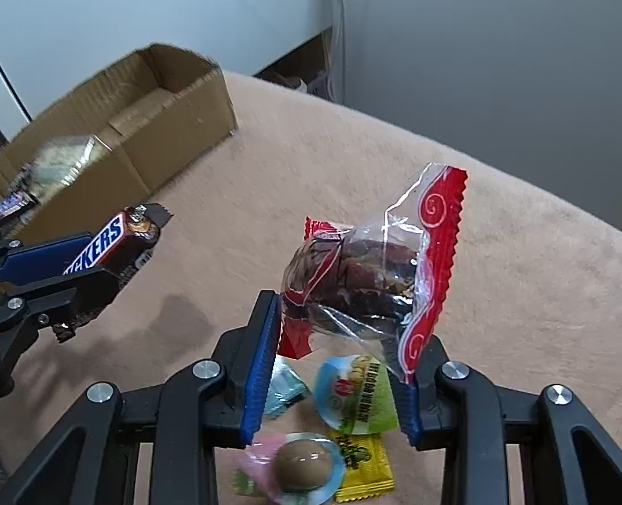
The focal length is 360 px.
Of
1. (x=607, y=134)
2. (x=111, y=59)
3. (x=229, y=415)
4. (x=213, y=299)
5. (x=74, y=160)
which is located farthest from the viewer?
(x=607, y=134)

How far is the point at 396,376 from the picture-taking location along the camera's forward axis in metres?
0.087

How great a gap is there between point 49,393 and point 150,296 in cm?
11.1

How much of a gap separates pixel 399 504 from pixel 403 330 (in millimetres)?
124

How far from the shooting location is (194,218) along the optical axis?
0.253m

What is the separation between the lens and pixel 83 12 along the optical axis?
0.304 meters

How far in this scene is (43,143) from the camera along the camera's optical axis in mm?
295

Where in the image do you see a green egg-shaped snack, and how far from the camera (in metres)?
(358, 397), 0.155 metres

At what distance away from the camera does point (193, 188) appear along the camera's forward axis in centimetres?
27.0

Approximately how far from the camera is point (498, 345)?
0.570 ft

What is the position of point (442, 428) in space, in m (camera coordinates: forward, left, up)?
(0.068, -0.028, -0.039)

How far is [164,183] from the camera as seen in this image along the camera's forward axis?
0.275m

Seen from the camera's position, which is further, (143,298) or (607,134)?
(607,134)

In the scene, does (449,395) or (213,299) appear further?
(213,299)

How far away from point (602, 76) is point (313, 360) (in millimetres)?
616

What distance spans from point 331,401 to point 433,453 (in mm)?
60

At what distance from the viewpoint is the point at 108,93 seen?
12.83 inches

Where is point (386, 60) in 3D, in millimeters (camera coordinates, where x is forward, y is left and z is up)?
(675, -162, 411)

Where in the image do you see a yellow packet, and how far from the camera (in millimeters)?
[363,472], 146 millimeters

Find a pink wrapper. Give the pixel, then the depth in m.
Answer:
[300,472], 0.141 m

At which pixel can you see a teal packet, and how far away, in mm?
(285, 388), 178 mm
